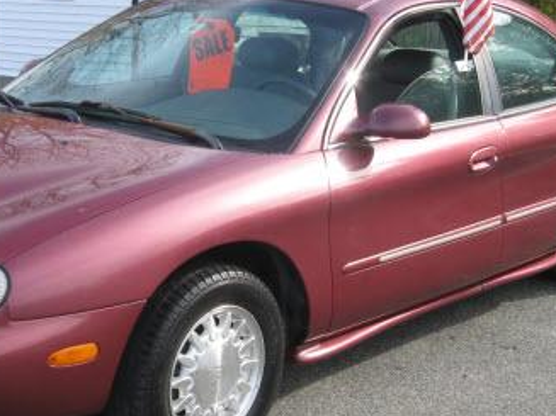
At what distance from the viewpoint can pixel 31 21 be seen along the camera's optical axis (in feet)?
49.7

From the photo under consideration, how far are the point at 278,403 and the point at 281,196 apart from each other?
2.97 ft

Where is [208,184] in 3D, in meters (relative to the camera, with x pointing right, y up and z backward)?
(-0.22, 0.08, -3.39)

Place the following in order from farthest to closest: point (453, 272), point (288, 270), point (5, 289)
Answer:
point (453, 272), point (288, 270), point (5, 289)

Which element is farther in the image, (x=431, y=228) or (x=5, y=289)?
(x=431, y=228)

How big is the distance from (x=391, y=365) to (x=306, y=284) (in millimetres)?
958

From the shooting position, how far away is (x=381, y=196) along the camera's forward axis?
3.92m

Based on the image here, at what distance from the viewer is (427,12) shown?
14.7ft

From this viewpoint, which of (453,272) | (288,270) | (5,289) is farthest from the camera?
(453,272)

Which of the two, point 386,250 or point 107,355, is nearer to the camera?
point 107,355

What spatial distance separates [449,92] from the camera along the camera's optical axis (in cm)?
446

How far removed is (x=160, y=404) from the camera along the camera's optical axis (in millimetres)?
3176

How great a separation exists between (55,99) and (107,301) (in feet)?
4.91

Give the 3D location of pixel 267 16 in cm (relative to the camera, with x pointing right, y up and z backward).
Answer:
(-4, 78, -429)

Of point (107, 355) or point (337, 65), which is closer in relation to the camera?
point (107, 355)

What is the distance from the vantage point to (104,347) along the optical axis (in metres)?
3.04

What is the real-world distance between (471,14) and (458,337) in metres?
1.44

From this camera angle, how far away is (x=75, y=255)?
2988 millimetres

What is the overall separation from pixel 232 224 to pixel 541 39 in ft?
8.30

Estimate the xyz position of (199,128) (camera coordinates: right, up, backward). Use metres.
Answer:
(-0.28, 0.29, -3.82)

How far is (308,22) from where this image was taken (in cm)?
420

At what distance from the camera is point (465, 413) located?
13.3 feet

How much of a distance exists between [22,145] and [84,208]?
67 centimetres
